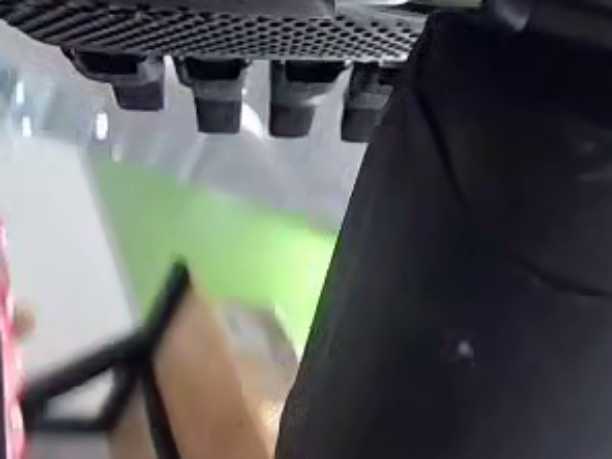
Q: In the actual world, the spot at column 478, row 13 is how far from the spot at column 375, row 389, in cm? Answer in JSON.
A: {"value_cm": 3.7}
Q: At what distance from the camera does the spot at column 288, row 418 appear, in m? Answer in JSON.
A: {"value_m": 0.079}
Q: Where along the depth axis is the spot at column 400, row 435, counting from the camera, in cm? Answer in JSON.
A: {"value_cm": 6.3}
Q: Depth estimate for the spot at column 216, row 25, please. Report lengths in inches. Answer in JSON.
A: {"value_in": 2.8}
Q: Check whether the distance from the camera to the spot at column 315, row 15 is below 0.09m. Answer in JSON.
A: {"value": true}
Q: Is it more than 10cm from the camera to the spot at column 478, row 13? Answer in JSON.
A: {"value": false}
